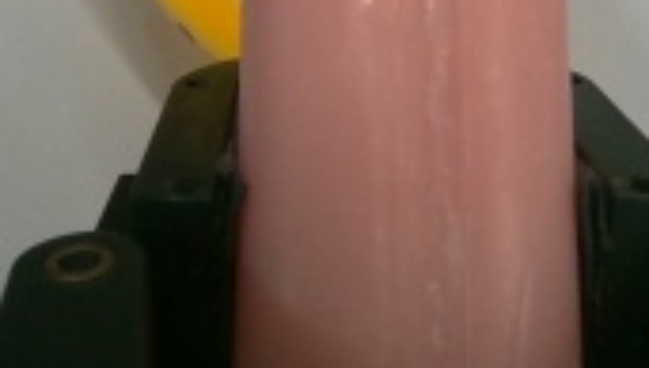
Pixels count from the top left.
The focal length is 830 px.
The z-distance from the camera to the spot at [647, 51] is 219mm.
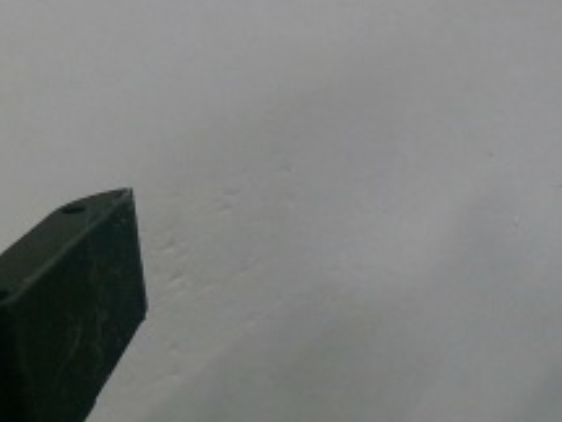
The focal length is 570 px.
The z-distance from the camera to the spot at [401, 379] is 130mm.
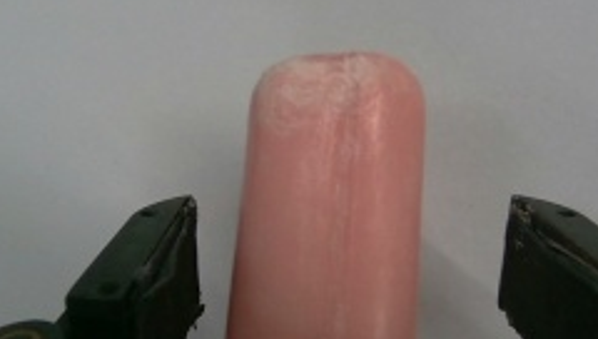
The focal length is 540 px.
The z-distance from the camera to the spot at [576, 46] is 145mm.
